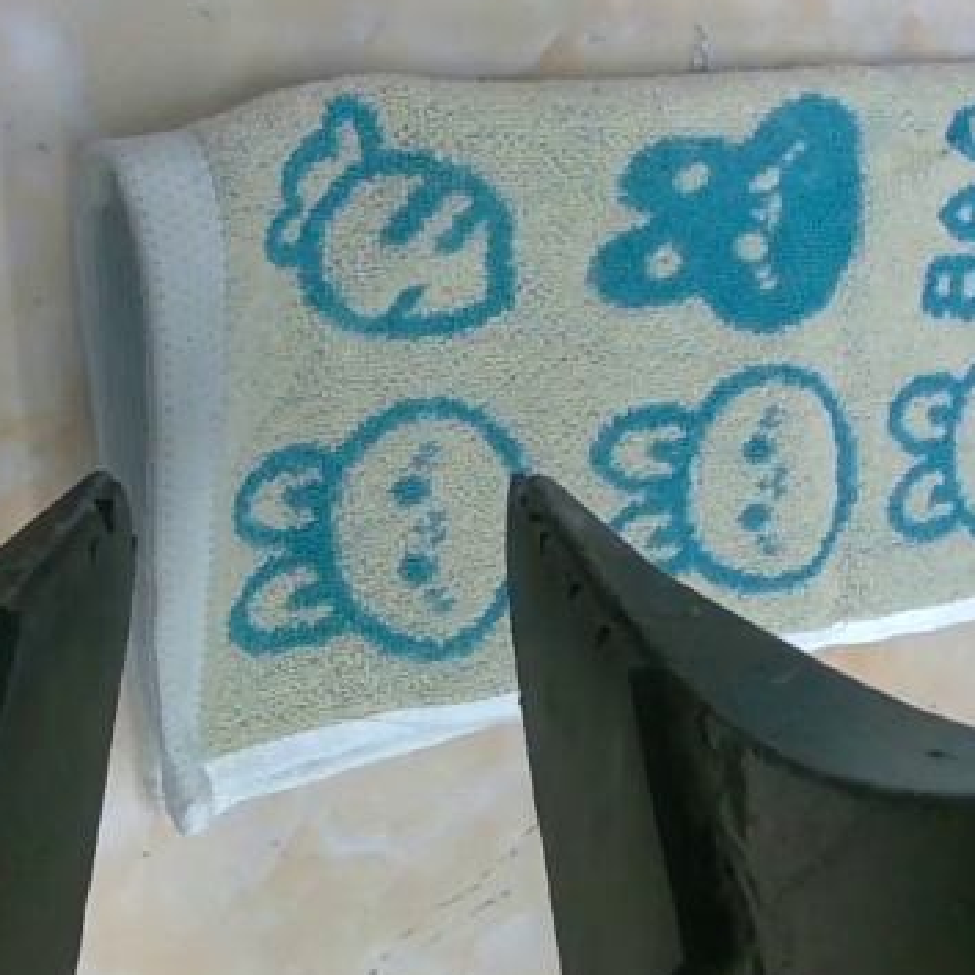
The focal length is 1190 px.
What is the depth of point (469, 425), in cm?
23.4
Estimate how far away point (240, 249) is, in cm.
20.4
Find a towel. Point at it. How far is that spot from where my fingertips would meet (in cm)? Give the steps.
Where the fingertips would meet: pixel (317, 508), depth ≈ 14.9 cm
Towel: pixel (965, 340), depth ≈ 27.2 cm
Ahead = object depth − fingertip depth = 27.2 − 14.9 = 12.3 cm
Right of the fingertips ≈ 14.9 cm
Down from the fingertips ≈ -2.2 cm
Total distance = √(ahead² + right² + down²) = √(12.3² + 14.9² + (-2.2)²) = 19.4 cm
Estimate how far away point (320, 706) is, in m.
0.227
